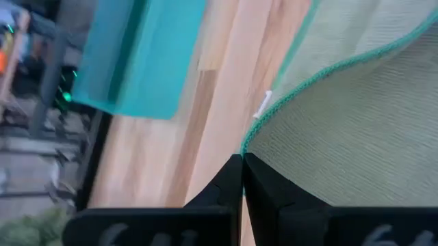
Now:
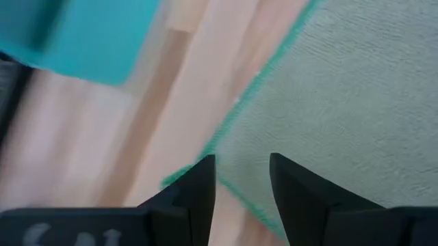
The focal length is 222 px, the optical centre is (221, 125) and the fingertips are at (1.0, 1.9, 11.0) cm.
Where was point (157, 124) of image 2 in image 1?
[199, 145]
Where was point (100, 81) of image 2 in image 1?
[156, 117]
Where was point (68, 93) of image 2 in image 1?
[135, 130]
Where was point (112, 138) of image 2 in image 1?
[168, 161]
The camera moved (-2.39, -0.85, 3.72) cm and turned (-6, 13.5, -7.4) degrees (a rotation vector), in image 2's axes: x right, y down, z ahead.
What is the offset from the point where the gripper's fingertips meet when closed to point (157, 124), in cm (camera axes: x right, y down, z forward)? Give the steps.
Match in image 1: (199, 145)
Lens distortion: small
Without the rotation = (199, 145) rotated by (6, -13.5, 7.4) degrees = (143, 115)
Parallax in x = 143 - 157 = -14 px
Pixels from centre = 143 - 221 = -78 px
Depth = (focal length × move right - pixels from centre × move ahead) / parallax = (222 × (-2.39) - (-78) × 3.72) / (-14) = (-530.58 - (-290.16)) / (-14) = -240.42 / (-14) = 17.2 cm
Right of the camera = (x - centre x) × depth / focal length = (157 - 221) × 17.2 / 222 = -5.0 cm
Down from the camera = (y - centre y) × depth / focal length = (124 - 125) × 17.2 / 222 = -0.1 cm
Offset = (right, down, depth) - fingertips = (-5.0, -0.1, 17.2) - (1.0, 1.9, 11.0) = (-6.0, -2.0, 6.2) cm
Would closing now pinch that exact spot? no
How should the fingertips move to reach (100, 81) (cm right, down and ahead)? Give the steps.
Match in image 1: (156, 117)
Lens distortion: small
Without the rotation = (156, 117) rotated by (6, -13.5, 7.4) degrees = (96, 78)
Parallax in x = 96 - 100 = -4 px, too small to triangulate
Depth ≈ 18.8 cm
Right of the camera = (x - centre x) × depth / focal length = (100 - 221) × 18.8 / 222 = -10.2 cm
Down from the camera = (y - centre y) × depth / focal length = (81 - 125) × 18.8 / 222 = -3.7 cm
Offset = (right, down, depth) - fingertips = (-10.2, -3.7, 18.8) - (1.0, 1.9, 11.0) = (-11.2, -5.6, 7.8) cm
Would closing now pinch that exact spot? no
